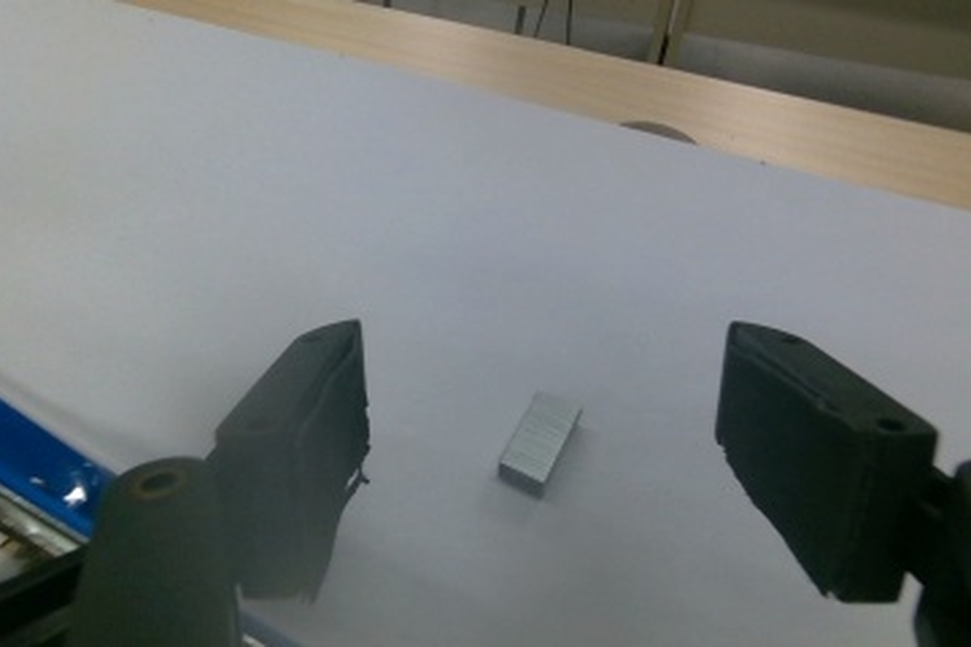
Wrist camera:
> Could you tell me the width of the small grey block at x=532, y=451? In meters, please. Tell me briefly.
Around 0.012 m, I'd say.
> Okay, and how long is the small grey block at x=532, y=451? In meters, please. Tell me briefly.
About 0.025 m, I think.
